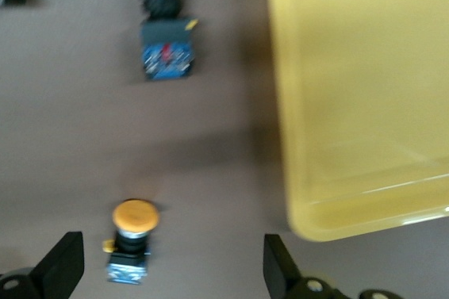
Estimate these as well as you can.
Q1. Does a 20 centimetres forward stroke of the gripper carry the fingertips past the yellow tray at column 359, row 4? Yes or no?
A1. Yes.

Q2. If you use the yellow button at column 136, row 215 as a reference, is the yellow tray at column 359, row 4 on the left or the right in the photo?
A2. Right.

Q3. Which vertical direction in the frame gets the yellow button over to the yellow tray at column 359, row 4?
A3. Up.

